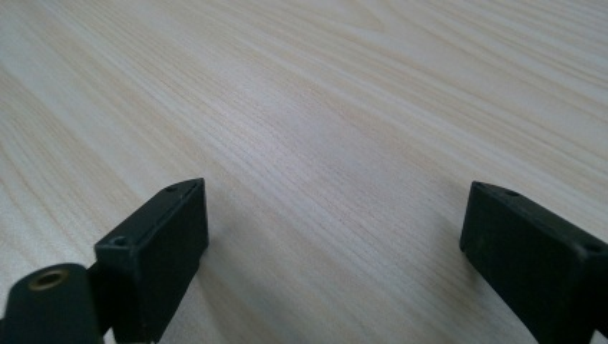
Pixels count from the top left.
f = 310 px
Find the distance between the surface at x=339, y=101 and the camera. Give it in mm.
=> Looks like 130mm.
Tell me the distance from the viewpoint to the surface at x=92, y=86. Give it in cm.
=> 13.4cm from the camera.
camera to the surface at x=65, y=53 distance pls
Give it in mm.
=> Estimated at 144mm.
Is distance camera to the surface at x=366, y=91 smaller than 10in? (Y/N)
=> Y
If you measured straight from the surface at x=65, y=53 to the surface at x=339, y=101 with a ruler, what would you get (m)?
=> ~0.129m
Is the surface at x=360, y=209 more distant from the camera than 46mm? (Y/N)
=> Y
